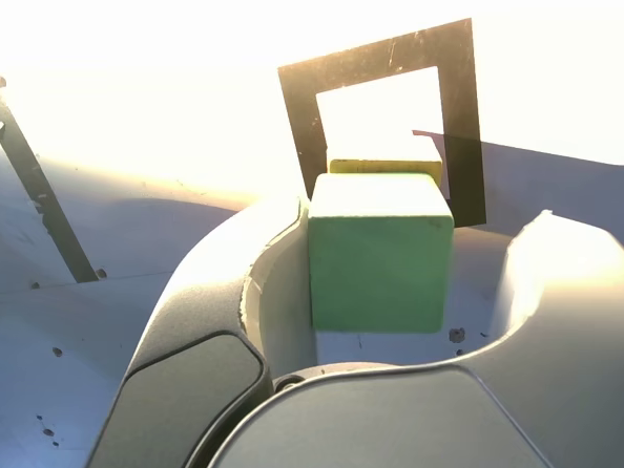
1. Depth of the point at (323,12) from the viewer, in centimetres?
19.9 centimetres
2. Estimate the distance between the camera and the point at (587,175). In centimetres, please.
21.1 centimetres
3. need distance the point at (232,152) to the point at (400,62)
In centimetres, please.
10.3 centimetres
4. Please determine how far apart the point at (616,208) and the point at (323,12) are. In centimetres, please.
18.1 centimetres
